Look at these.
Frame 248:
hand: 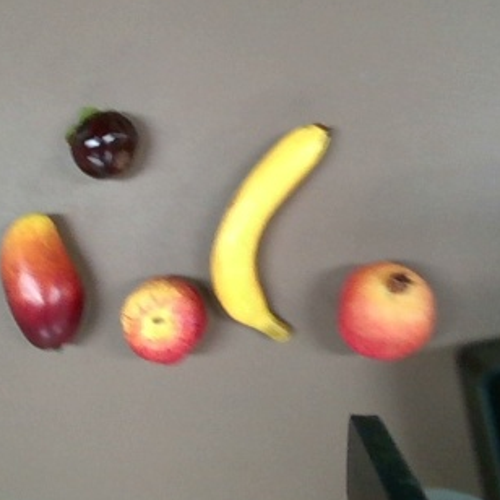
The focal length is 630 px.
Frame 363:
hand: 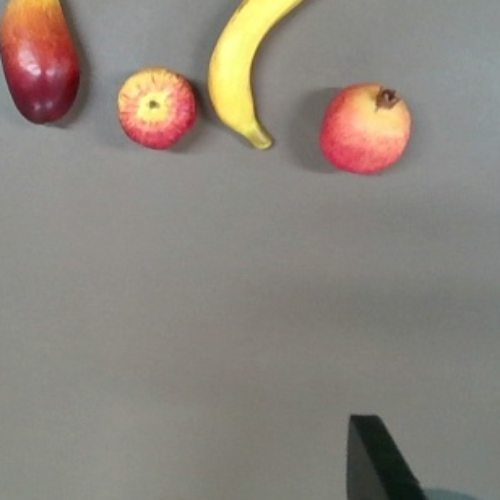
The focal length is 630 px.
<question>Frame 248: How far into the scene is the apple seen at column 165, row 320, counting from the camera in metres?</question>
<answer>0.518m</answer>
